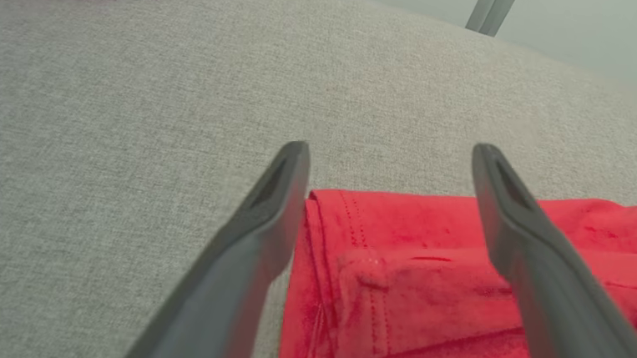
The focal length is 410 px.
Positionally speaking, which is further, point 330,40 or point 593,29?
point 593,29

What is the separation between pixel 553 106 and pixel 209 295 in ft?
1.155

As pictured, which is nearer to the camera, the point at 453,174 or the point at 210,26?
the point at 453,174

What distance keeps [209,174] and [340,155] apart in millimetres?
71

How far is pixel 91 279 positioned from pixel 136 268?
0.052 ft

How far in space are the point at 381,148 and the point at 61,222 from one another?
0.161m

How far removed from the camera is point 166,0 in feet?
1.014

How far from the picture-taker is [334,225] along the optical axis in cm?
18.6

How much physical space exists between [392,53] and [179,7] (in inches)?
6.60

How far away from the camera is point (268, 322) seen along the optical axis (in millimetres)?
175

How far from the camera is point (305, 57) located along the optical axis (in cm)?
29.1

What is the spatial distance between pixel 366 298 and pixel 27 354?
0.119 metres

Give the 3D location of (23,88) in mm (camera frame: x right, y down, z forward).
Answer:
(-151, -47, 224)

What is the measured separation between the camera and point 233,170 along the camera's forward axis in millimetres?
215

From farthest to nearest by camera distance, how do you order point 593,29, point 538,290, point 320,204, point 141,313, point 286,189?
point 593,29, point 320,204, point 141,313, point 286,189, point 538,290

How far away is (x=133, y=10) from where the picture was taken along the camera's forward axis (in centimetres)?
29.0

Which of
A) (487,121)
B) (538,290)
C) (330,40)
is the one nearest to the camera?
(538,290)

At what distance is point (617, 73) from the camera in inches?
30.21

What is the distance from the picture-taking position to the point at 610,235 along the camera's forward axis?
22.4 centimetres

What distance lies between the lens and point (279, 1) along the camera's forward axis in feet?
1.151

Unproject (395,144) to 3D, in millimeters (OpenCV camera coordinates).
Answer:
(48, -21, 250)

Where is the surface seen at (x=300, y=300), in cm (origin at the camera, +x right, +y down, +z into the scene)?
(-0.7, 5.0, 17.8)

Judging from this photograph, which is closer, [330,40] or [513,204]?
[513,204]
